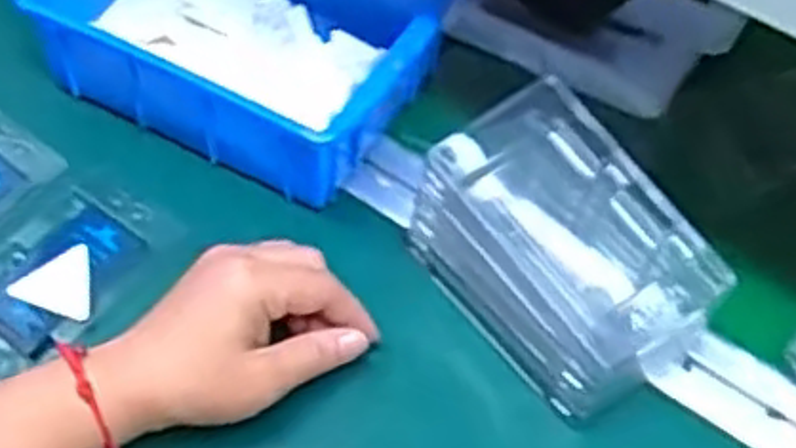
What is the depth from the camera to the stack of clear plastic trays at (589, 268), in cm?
52.1
